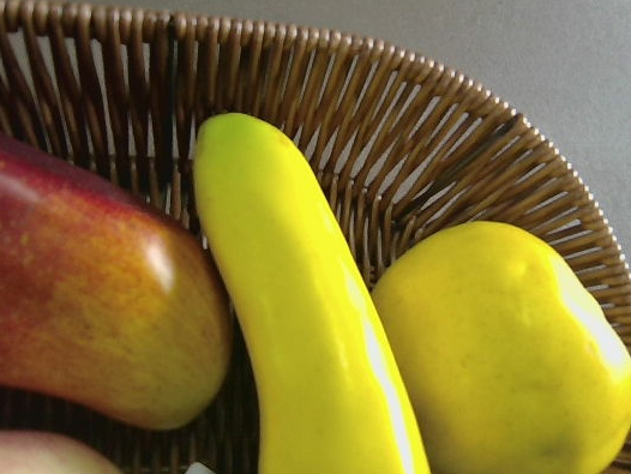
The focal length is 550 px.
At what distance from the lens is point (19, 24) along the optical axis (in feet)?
0.458

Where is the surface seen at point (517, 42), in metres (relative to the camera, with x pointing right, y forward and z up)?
(0.082, 0.226, 0.079)

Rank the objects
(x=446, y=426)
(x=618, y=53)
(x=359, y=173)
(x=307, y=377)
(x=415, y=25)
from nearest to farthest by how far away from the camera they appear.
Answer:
(x=307, y=377), (x=446, y=426), (x=359, y=173), (x=415, y=25), (x=618, y=53)

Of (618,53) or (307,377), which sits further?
(618,53)

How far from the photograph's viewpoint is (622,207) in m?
0.235

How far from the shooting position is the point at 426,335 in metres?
0.146

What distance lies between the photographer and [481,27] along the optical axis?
0.729 ft

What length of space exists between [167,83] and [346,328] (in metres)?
0.089

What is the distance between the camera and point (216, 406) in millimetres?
178

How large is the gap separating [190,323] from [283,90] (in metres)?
0.077

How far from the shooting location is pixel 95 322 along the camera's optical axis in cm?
12.8

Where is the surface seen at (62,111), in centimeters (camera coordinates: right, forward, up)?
(-7.5, 16.2, 3.7)

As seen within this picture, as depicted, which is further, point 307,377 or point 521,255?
point 521,255

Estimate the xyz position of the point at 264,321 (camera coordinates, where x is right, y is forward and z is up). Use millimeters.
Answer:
(-12, 126, -19)

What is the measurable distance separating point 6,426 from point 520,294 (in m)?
0.151

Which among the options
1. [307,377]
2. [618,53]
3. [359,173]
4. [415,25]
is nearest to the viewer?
[307,377]

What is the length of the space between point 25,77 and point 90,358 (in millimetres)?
82

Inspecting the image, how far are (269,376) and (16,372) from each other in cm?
5.9

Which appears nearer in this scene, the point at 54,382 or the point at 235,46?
the point at 54,382

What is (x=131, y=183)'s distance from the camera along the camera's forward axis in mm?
177

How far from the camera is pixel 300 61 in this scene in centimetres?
16.0

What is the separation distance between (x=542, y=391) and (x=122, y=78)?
139 mm

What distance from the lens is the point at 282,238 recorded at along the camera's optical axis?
5.10 inches
